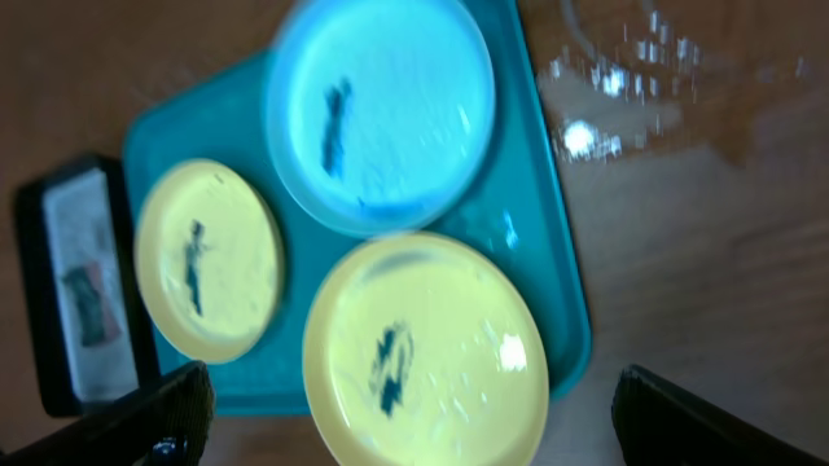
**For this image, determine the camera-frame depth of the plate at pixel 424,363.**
30.3cm.

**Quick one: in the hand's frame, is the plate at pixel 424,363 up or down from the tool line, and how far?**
Down: 14.1cm.

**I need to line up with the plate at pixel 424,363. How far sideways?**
Right: 0.9cm.

